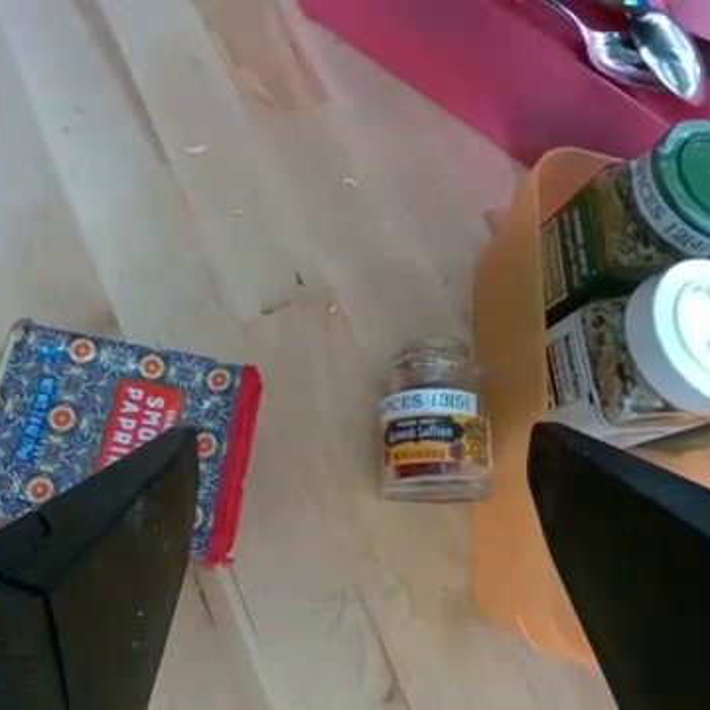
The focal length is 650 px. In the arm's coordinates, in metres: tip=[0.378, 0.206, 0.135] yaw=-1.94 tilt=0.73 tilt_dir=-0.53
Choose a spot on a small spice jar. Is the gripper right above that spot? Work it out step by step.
Small spice jar: pixel (436, 450)
Where the gripper would land: (296, 535)
Gap right in the image ≈ 0.045 m
Gap up in the image ≈ 0.027 m
Image right, in the arm's axes = (cos(yaw), sin(yaw)) = (cos(-1.94), sin(-1.94)) = (-0.361, -0.933)
Image up, in the arm's axes = (-sin(yaw), cos(yaw)) = (0.933, -0.361)
Move = gap right × image right + gap up × image up = 0.045 × (-0.361, -0.933) + 0.027 × (0.933, -0.361) = (0.009, -0.052) m
New position = tip + move = (0.378, 0.206) + (0.009, -0.052) = (0.387, 0.154) m
Length of the move = √(0.009² + (-0.052)²) = 0.053 m
Lined up (within 0.02 m)? 0.053 ≥ 0.02, so no
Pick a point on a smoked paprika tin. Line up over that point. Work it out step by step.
Smoked paprika tin: pixel (91, 393)
Where the gripper would land: (296, 535)
Gap right in the image ≈ -0.071 m
Gap up in the image ≈ 0.039 m
Image right, in the arm's axes = (cos(yaw), sin(yaw)) = (cos(-1.94), sin(-1.94)) = (-0.361, -0.933)
Image up, in the arm's axes = (-sin(yaw), cos(yaw)) = (0.933, -0.361)
Move = gap right × image right + gap up × image up = -0.071 × (-0.361, -0.933) + 0.039 × (0.933, -0.361) = (0.062, 0.052) m
New position = tip + move = (0.378, 0.206) + (0.062, 0.052) = (0.440, 0.258) m
Length of the move = √(0.062² + 0.052²) = 0.081 m
Lined up before moving (within 0.02 m)? 0.081 ≥ 0.02, so no
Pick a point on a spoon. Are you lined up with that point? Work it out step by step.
Spoon: pixel (661, 40)
Where the gripper would land: (296, 535)
Gap right in the image ≈ 0.191 m
Gap up in the image ≈ 0.258 m
Image right, in the arm's axes = (cos(yaw), sin(yaw)) = (cos(-1.94), sin(-1.94)) = (-0.361, -0.933)
Image up, in the arm's axes = (-sin(yaw), cos(yaw)) = (0.933, -0.361)
Move = gap right × image right + gap up × image up = 0.191 × (-0.361, -0.933) + 0.258 × (0.933, -0.361) = (0.172, -0.271) m
New position = tip + move = (0.378, 0.206) + (0.172, -0.271) = (0.550, -0.065) m
Length of the move = √(0.172² + (-0.271)²) = 0.321 m
Lined up (within 0.02 m)? 0.321 ≥ 0.02, so no
